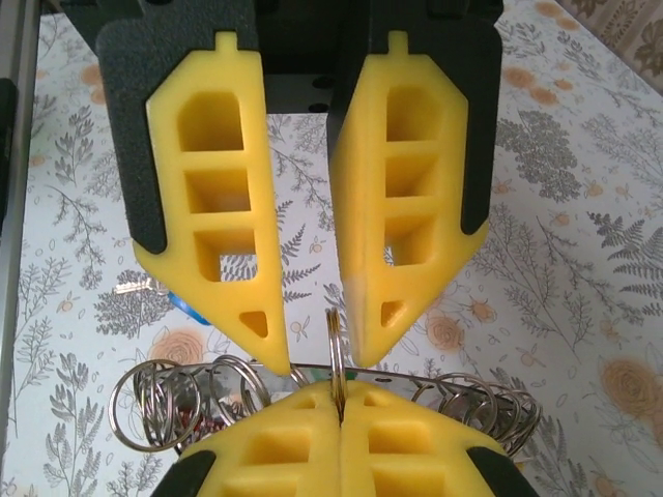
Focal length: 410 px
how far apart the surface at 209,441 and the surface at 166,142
5.1 cm.

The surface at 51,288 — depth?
32.1 cm.

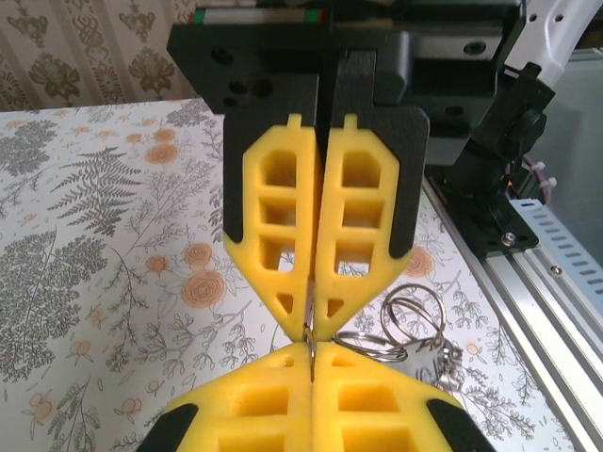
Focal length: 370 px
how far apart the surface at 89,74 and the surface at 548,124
69.4 cm.

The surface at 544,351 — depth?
30.3 cm.

